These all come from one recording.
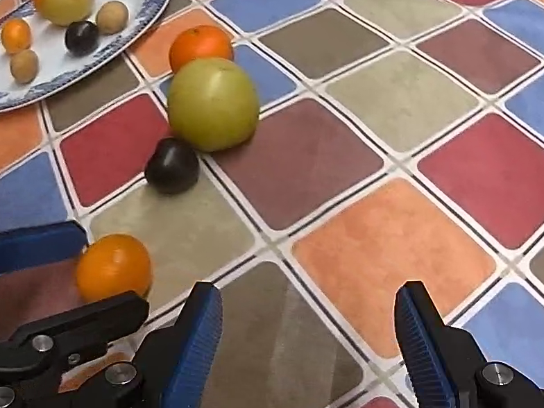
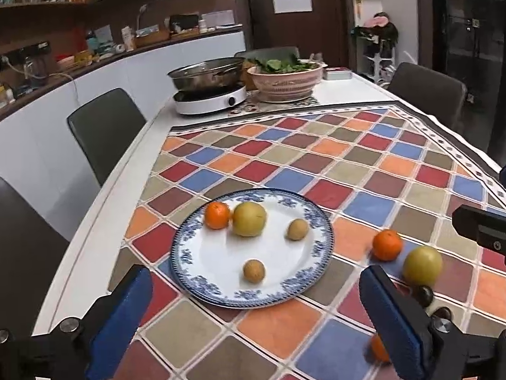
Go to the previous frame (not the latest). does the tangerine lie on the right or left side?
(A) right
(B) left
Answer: B
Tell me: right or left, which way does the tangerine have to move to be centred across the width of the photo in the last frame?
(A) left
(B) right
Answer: A
